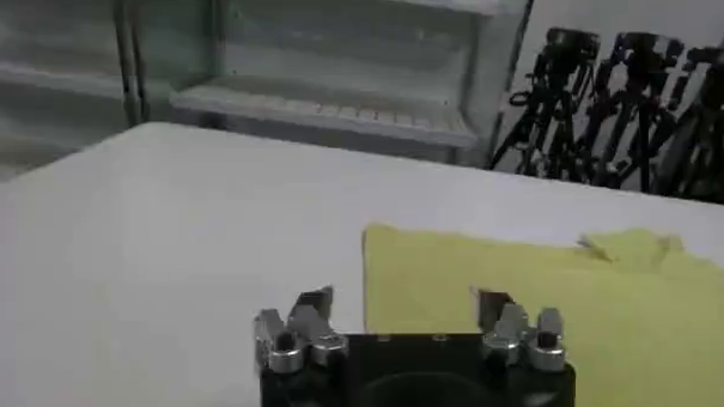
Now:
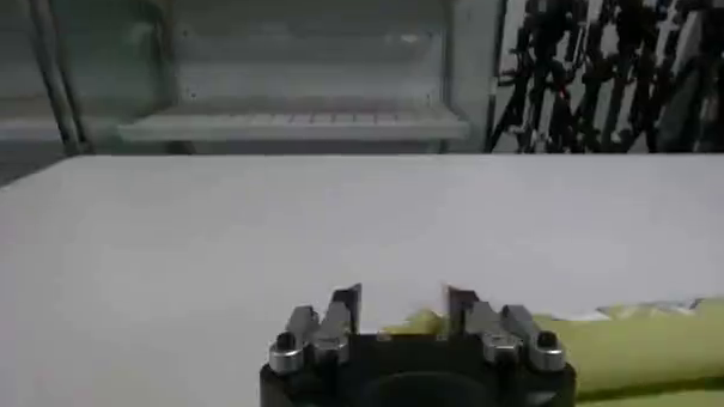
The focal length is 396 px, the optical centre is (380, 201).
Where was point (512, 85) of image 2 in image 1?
[525, 106]
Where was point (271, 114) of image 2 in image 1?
[302, 100]
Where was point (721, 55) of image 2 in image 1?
[719, 107]
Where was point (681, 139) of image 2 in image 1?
[673, 178]
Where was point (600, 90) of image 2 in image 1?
[602, 123]
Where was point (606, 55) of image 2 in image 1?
[612, 92]
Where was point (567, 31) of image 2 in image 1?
[579, 66]
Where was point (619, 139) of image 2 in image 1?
[614, 170]
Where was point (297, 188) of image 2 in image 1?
[323, 173]
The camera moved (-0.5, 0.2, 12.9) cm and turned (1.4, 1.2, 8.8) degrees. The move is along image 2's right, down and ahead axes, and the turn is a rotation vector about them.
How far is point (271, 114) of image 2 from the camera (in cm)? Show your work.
Same point in image 1: (302, 100)
Lens distortion: small
Corrected for the turn = (302, 100) rotated by (-1.4, -1.2, -8.8) degrees = (280, 123)
Shift in x = 280 − 271 = 9 px, too small to triangulate
Depth by eye ≈ 111.8 cm
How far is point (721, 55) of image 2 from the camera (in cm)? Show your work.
Same point in image 1: (719, 107)
Lens distortion: small
Corrected for the turn = (719, 107) rotated by (-1.4, -1.2, -8.8) degrees = (686, 70)
Shift in x = 686 − 721 = -35 px
Pixels from centre = 686 − 380 = 306 px
Depth = (focal length × move right − pixels from centre × move ahead) / shift = (396 × (-0.5) − 306 × 12.9) / (-35) = (-198 − 3947.4) / (-35) = -4145.4 / (-35) = 118.4 cm
